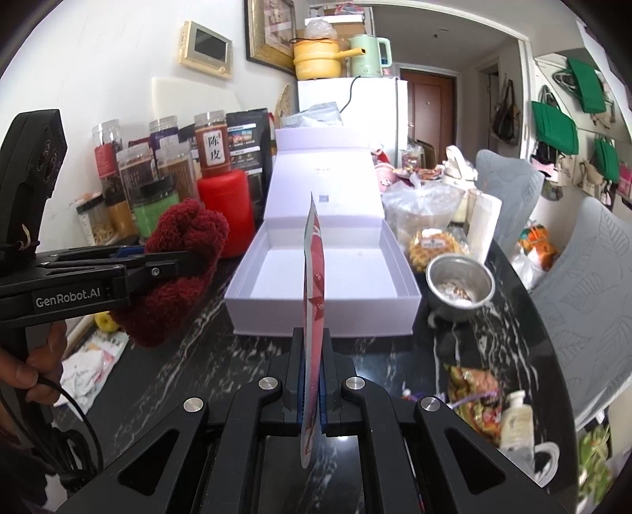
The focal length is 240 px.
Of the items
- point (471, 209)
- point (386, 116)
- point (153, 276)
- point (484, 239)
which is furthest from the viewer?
point (386, 116)

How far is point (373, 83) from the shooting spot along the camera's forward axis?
82.1 cm

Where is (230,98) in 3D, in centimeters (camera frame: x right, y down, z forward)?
(-25.9, -55.2, 60.9)

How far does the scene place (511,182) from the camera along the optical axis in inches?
21.07

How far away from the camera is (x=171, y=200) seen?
0.912ft

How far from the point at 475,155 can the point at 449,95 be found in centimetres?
115.8

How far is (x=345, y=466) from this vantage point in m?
0.155

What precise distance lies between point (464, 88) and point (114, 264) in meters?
4.026

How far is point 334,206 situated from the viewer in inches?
17.16

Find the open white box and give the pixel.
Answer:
(327, 299)

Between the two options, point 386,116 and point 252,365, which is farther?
point 386,116

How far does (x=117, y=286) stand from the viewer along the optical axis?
3.22 inches

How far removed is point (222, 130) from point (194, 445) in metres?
0.428

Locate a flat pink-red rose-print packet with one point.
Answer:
[315,285]

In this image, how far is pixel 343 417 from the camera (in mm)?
68

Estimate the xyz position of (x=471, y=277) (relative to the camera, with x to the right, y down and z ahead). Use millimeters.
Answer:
(229, 11, 292)

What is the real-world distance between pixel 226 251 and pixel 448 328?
0.384m

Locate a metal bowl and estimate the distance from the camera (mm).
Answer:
(460, 285), 311 mm

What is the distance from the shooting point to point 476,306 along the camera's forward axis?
0.757 ft

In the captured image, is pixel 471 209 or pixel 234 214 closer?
pixel 234 214

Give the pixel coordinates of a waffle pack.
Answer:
(433, 244)
